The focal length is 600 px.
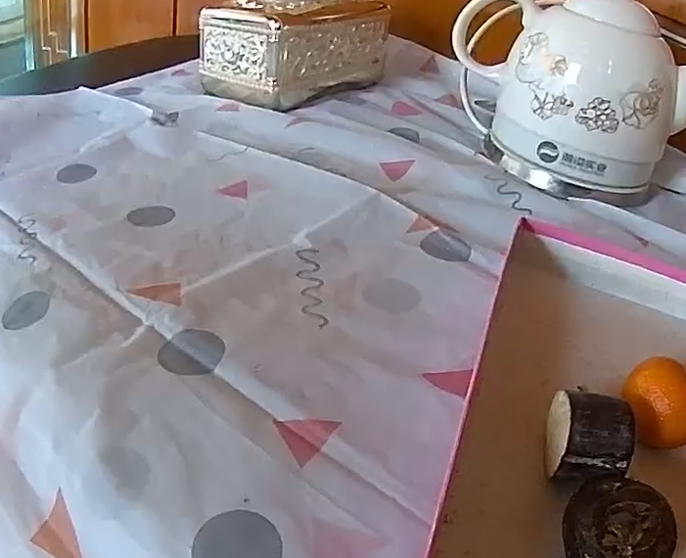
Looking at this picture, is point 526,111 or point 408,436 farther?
point 526,111

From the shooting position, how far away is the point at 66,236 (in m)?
0.345

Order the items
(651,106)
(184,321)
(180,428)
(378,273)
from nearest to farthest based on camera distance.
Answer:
(180,428) < (184,321) < (378,273) < (651,106)

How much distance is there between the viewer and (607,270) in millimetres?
336

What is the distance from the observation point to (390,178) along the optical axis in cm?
44.6

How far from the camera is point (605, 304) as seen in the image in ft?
1.072

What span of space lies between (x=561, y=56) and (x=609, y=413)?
32.7cm

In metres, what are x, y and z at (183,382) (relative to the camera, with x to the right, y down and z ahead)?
(-0.068, 0.041, 0.246)

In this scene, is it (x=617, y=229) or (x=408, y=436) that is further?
(x=617, y=229)

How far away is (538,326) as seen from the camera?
30.0 centimetres

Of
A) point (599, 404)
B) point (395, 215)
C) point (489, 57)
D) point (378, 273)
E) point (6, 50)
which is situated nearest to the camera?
point (599, 404)

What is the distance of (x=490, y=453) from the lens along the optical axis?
0.224 meters

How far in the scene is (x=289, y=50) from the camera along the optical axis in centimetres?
53.2

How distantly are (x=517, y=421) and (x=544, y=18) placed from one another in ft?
1.167

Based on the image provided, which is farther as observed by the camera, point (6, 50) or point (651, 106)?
point (6, 50)

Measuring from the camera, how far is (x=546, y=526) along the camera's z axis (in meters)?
0.197

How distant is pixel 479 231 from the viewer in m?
0.383

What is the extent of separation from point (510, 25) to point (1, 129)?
1.687 feet

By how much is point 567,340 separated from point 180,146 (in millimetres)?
331

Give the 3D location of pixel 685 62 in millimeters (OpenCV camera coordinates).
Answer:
(320, -233, 497)

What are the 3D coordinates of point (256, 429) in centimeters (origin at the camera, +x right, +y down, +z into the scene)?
(-3.4, 5.7, 22.8)

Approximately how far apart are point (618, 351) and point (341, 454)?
16.4 cm

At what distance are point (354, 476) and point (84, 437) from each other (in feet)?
0.361
